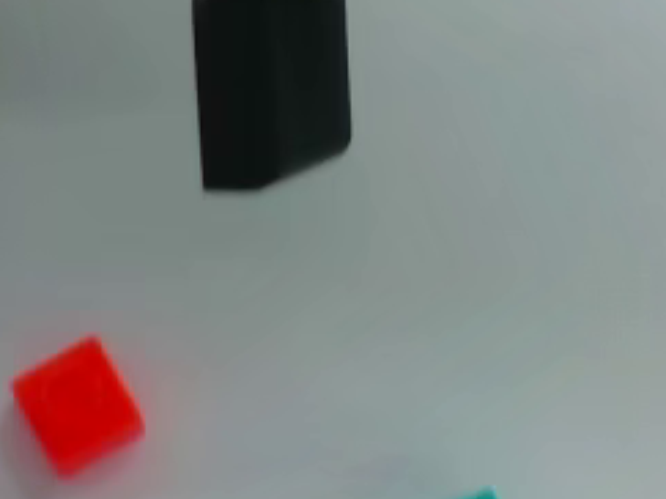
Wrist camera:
[INFO] grip width for the small red cube at (83, 415): 15 mm.
[INFO] camera depth of the small red cube at (83, 415): 256 mm.
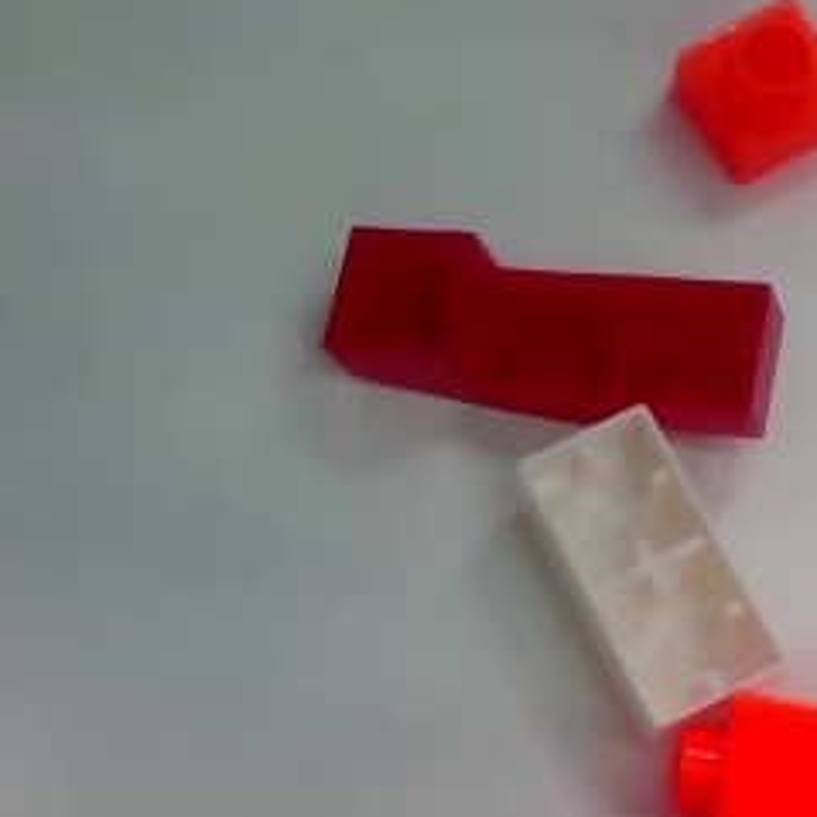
[INFO] grip width for the white block at (658, 586): 16 mm.
[INFO] camera depth of the small red cube at (764, 87): 242 mm.
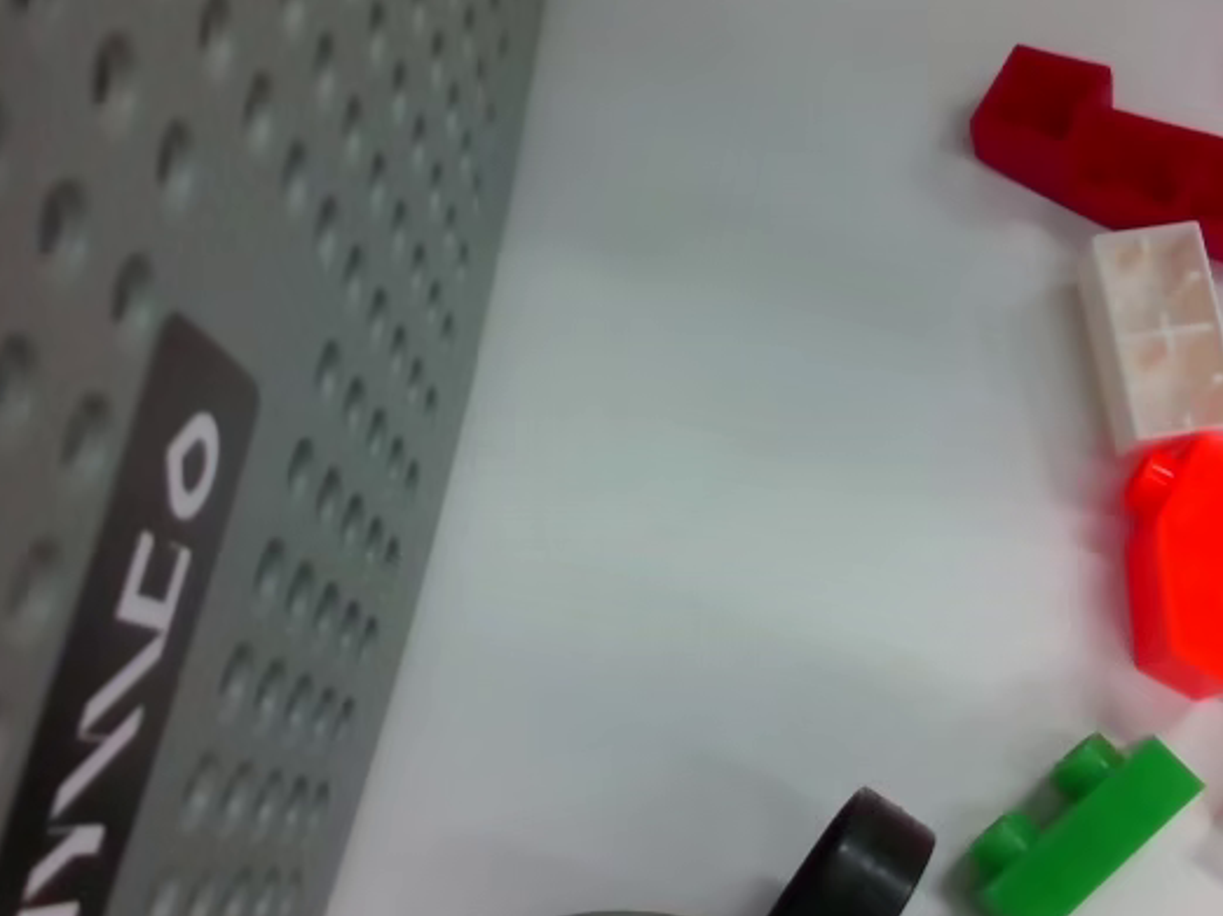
[INFO] camera depth of the dark red long block at (1046, 127): 217 mm.
